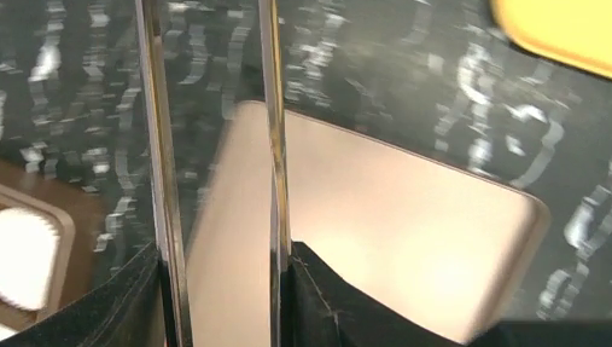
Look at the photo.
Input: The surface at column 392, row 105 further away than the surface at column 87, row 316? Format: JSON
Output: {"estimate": true}
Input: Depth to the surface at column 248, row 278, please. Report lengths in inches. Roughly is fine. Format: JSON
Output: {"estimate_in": 15}
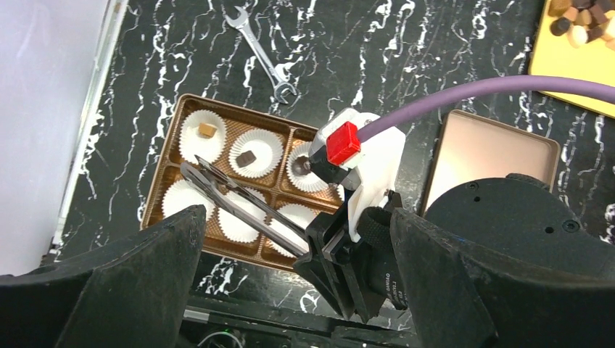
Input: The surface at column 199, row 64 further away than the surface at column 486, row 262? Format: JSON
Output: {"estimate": true}
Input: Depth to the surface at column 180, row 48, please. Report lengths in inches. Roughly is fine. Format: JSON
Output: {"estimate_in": 19}
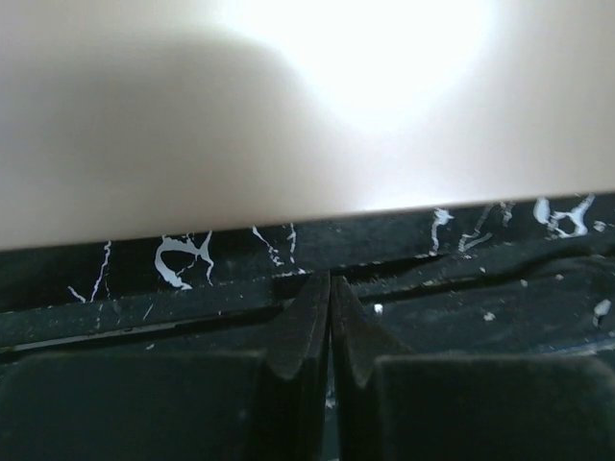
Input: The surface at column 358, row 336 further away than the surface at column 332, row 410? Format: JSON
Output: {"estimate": false}
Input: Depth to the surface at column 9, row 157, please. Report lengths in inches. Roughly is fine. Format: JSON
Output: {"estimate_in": 7}
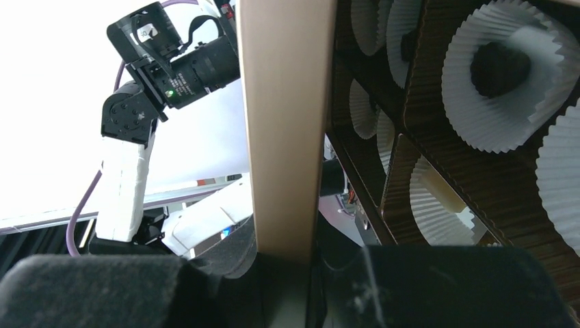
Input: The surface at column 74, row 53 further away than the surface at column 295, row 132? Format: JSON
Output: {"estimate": true}
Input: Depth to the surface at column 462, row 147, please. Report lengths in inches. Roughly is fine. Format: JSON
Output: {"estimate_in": 7}
